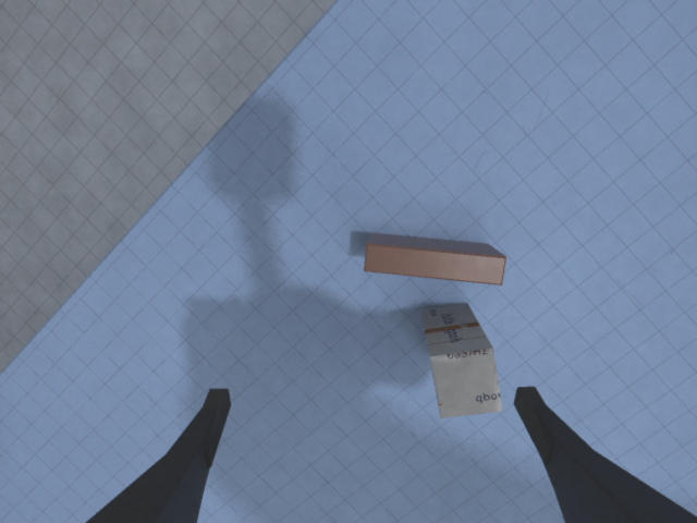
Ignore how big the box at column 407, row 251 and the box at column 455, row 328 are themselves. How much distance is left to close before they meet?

19 mm

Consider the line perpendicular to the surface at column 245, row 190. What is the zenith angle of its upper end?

0°

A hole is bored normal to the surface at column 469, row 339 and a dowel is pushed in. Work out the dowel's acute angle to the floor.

0°

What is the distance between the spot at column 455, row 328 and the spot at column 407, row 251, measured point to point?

40 mm

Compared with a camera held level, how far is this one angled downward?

77°

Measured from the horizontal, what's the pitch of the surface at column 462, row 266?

0°

